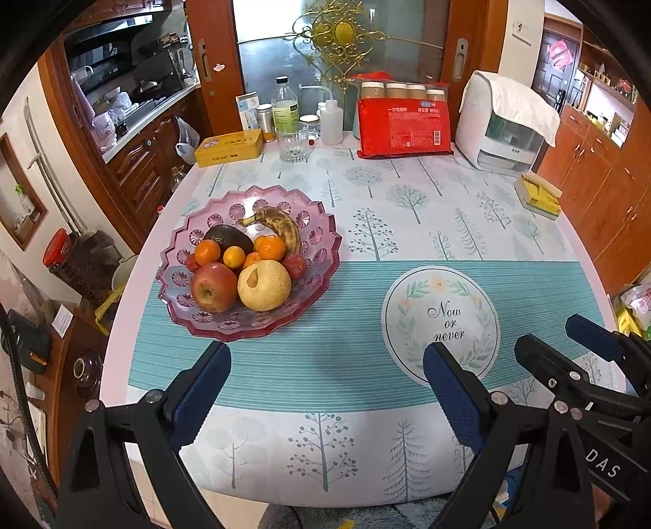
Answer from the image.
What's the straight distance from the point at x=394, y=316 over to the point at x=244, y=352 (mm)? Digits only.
218
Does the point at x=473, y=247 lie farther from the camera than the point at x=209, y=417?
yep
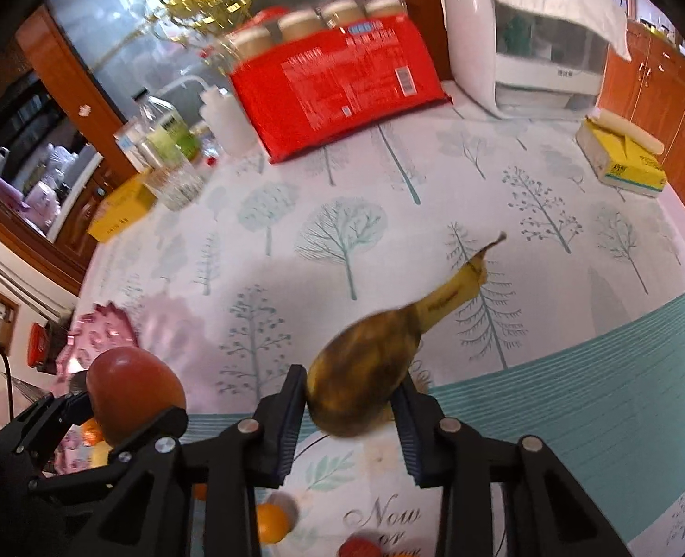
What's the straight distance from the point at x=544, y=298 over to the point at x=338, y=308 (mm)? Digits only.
188
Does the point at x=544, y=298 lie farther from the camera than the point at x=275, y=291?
nope
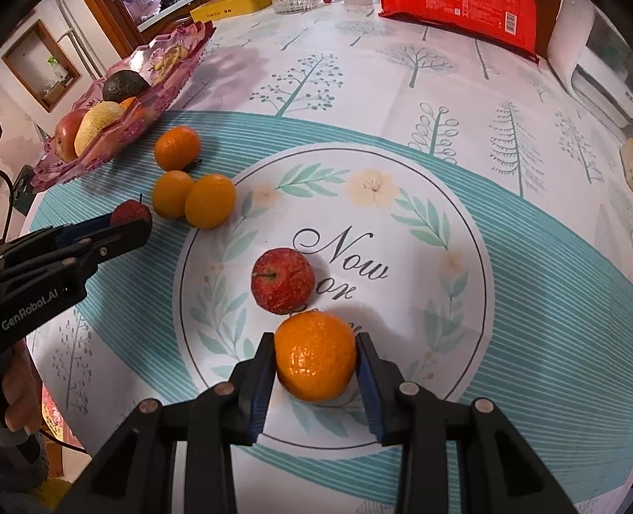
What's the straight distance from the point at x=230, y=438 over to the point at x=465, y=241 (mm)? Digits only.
160
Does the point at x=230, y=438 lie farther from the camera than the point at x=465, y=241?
nope
